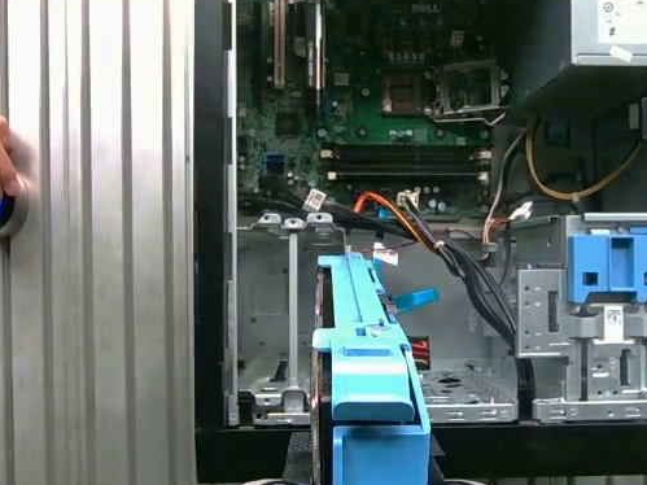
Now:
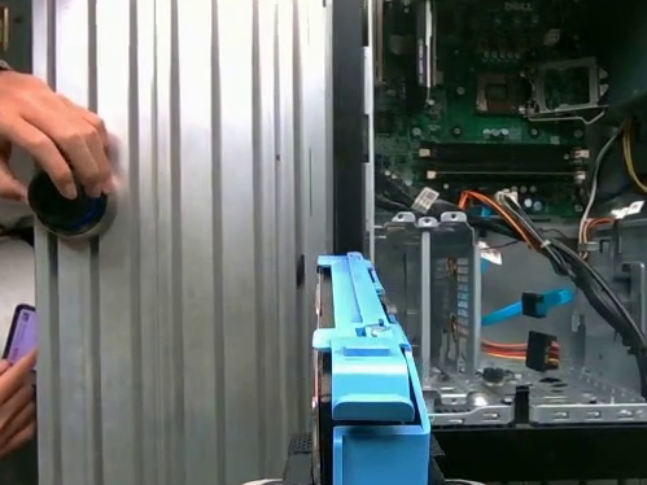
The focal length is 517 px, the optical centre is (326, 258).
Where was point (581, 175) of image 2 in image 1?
[483, 176]
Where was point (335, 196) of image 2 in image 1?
[195, 198]
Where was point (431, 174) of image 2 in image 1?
[331, 175]
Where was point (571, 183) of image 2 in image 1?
[477, 184]
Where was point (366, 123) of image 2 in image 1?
[229, 126]
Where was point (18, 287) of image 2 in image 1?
out of view
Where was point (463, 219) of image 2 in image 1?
[329, 220]
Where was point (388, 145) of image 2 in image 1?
[293, 147]
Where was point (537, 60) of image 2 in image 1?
[442, 61]
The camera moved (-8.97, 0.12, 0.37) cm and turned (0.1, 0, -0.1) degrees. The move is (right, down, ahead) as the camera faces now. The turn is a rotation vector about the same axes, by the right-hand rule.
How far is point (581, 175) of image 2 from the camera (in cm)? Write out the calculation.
Match in image 1: (483, 176)
Lens distortion: small
Corrected for the turn = (483, 176) rotated by (-0.1, 0, 0.1) degrees = (483, 177)
Shift in x = 483 - 581 = -98 px
Pixels from centre = 483 - 326 = 157 px
Depth = (focal length * move right - pixels from centre * move ahead) / shift = (517 * (-8.97) - 157 * 0.37) / (-98) = (-4637.49 - 58.09) / (-98) = -4695.58 / (-98) = 47.9 cm
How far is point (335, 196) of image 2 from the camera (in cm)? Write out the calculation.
Match in image 1: (195, 198)
Lens distortion: small
Corrected for the turn = (195, 198) rotated by (-0.1, 0, 0.1) degrees = (195, 199)
Shift in x = 195 - 335 = -140 px
Pixels from centre = 195 - 326 = -131 px
Depth = (focal length * move right - pixels from centre * move ahead) / shift = (517 * (-8.97) - (-131) * 0.37) / (-140) = (-4637.49 - (-48.47)) / (-140) = -4589.02 / (-140) = 32.8 cm
